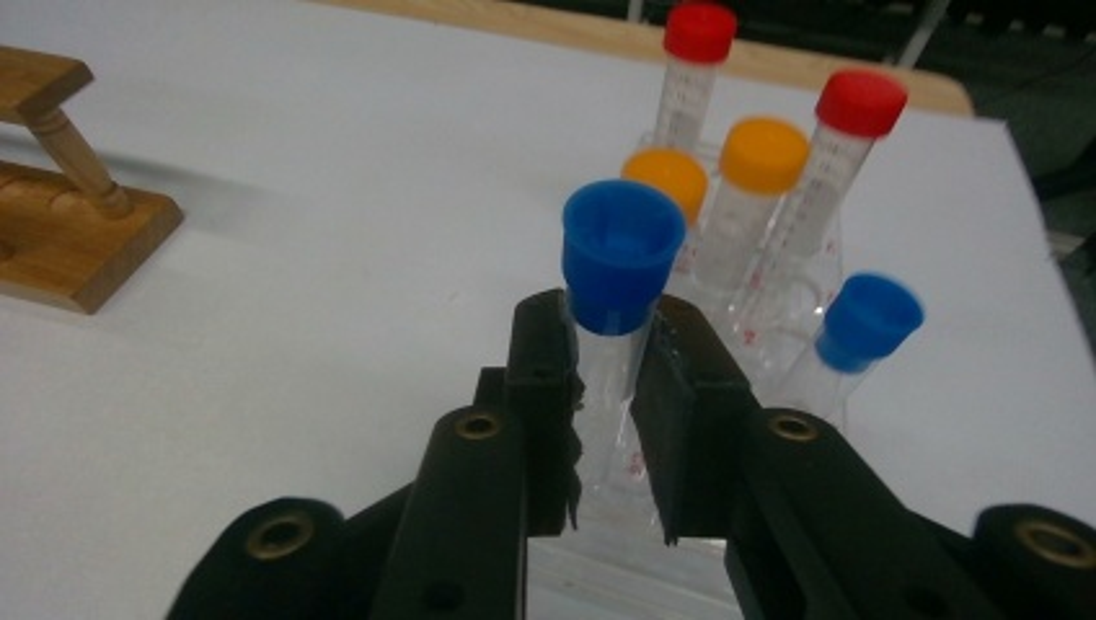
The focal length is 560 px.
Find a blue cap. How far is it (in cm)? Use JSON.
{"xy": [621, 218], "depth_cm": 7.0}
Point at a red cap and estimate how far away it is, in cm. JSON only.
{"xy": [862, 102], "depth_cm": 14.6}
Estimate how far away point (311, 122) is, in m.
0.34
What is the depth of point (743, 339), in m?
0.17
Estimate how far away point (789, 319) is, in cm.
17.0
